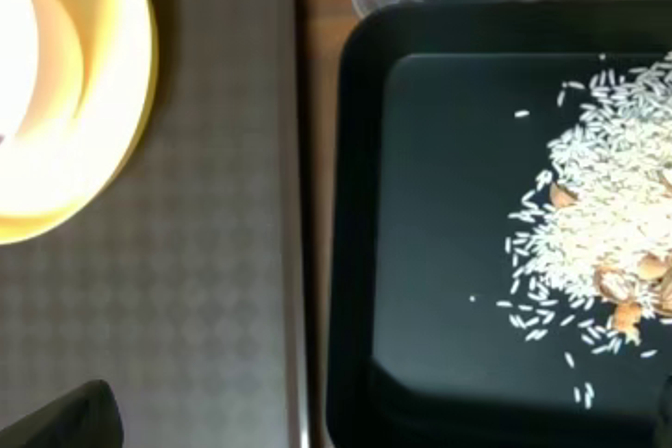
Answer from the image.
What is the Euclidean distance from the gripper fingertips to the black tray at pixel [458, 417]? 0.185 m.
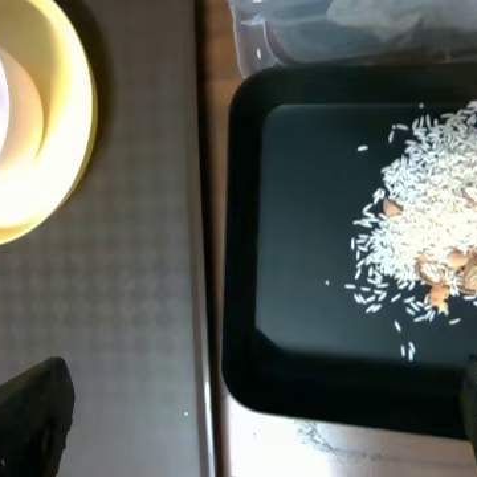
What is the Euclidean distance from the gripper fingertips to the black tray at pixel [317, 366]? 0.181 m.
